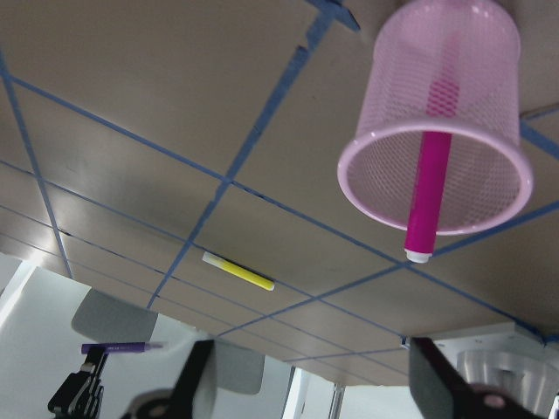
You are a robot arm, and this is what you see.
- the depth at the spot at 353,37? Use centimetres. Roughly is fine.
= 26
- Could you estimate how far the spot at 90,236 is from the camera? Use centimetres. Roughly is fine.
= 79
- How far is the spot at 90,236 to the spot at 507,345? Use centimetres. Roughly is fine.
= 74
